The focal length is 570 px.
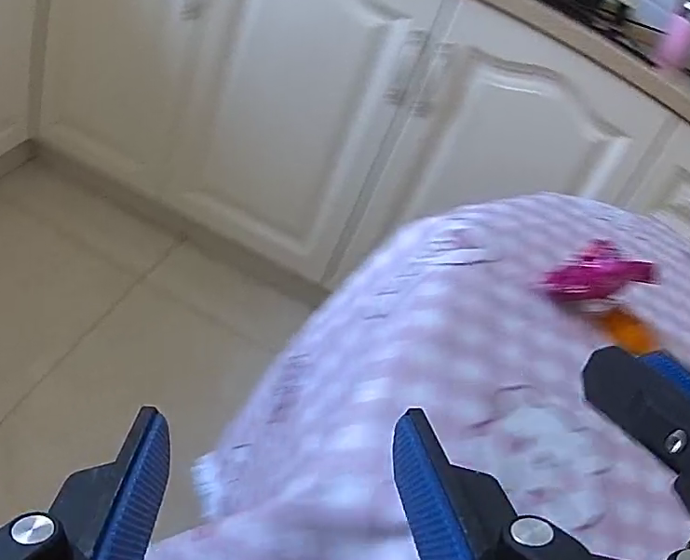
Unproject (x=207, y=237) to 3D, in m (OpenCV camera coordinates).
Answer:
(-0.303, -0.094, 1.245)

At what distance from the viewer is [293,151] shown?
1.049 metres

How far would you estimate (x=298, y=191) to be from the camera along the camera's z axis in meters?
1.098

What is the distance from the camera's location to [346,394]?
0.828 ft

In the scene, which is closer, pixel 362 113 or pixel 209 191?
pixel 362 113

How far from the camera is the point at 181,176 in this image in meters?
1.166

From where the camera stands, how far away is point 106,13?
3.257 ft

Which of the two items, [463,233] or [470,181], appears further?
[470,181]

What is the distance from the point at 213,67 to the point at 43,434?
2.367 ft

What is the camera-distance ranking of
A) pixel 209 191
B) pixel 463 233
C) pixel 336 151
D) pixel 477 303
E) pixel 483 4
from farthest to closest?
1. pixel 209 191
2. pixel 336 151
3. pixel 483 4
4. pixel 463 233
5. pixel 477 303

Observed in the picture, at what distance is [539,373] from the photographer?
277mm

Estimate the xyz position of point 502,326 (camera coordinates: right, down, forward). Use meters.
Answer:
(0.083, 0.024, 0.294)

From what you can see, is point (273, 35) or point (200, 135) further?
point (200, 135)

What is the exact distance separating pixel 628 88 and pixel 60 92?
1145 mm

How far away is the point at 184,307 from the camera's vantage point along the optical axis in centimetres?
114.4

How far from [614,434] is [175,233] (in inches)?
45.32

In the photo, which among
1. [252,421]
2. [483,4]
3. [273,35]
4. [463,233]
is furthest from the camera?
[273,35]

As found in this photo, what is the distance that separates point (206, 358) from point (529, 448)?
0.903 m

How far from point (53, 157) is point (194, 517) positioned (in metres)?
0.935

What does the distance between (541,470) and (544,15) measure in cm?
75.2

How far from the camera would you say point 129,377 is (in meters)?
0.976

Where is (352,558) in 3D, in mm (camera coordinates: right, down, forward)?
(5, 107, 203)

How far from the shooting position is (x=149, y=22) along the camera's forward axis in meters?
0.978
